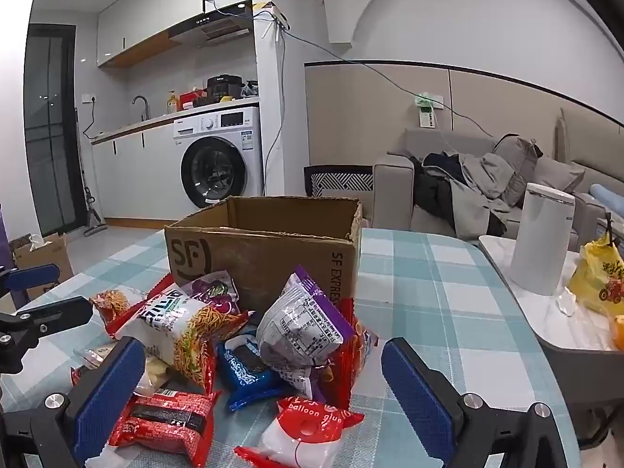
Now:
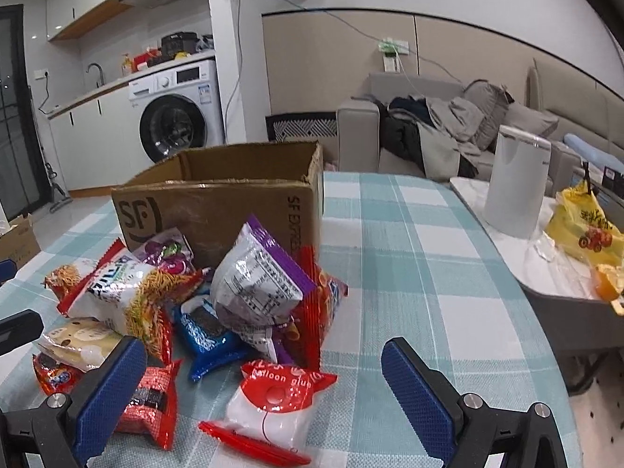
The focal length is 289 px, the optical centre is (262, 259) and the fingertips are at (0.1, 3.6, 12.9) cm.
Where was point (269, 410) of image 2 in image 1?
[302, 440]
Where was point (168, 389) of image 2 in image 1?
[207, 415]
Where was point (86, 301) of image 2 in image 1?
[135, 326]
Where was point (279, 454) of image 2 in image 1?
out of view
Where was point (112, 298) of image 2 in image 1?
[164, 327]
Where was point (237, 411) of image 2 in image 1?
[272, 439]
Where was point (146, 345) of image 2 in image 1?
[191, 372]
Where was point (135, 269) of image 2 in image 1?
[187, 303]
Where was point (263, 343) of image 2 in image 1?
[301, 381]
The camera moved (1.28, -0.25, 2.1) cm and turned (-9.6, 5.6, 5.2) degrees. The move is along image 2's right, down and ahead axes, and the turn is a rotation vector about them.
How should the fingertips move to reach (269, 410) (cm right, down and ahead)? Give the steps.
In image 1: (302, 440)
Lens distortion: too large to triangulate
Depth ~ 13.7 cm
Right of the camera ~ 0.4 cm
Down from the camera ~ 7.9 cm
Offset = (right, down, depth) - fingertips = (0.4, 7.9, 13.7) - (0.1, 3.6, 12.9) = (0.3, 4.3, 0.8) cm
Is that point where the fingertips would close? no
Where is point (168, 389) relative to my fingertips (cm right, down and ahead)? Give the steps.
In image 1: (207, 415)
Lens distortion: too large to triangulate
Depth ~ 15.2 cm
Right of the camera ~ -5.6 cm
Down from the camera ~ 7.7 cm
Offset = (right, down, depth) - fingertips = (-5.6, 7.7, 15.2) - (0.1, 3.6, 12.9) = (-5.7, 4.1, 2.3) cm
Is that point where the fingertips would close? no
